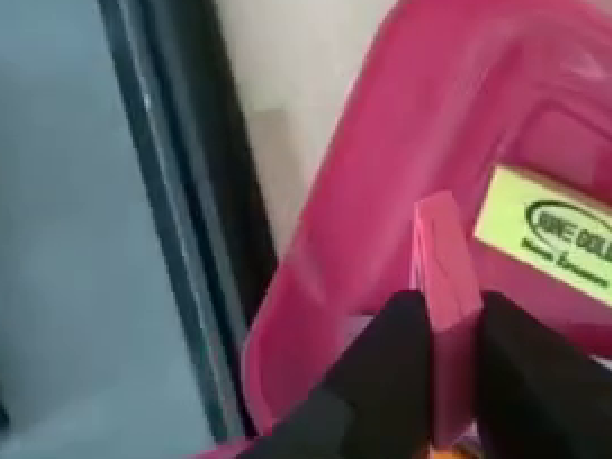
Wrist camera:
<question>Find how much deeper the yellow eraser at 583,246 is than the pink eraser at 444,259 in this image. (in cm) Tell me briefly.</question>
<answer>I'd say 5.5 centimetres.</answer>
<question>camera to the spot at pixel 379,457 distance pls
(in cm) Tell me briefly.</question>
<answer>6.1 centimetres.</answer>
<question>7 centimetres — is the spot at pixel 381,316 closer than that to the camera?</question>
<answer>no</answer>
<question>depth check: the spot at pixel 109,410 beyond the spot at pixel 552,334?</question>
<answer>yes</answer>
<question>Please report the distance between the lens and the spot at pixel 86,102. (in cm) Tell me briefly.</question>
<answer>Maybe 175.5 centimetres.</answer>
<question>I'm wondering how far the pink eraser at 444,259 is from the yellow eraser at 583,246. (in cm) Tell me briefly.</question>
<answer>~7.0 centimetres</answer>
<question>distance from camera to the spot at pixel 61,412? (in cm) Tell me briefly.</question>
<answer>Roughly 216.2 centimetres from the viewpoint.</answer>
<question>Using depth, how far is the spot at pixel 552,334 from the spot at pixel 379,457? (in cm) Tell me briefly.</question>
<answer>I get 3.6 centimetres.</answer>
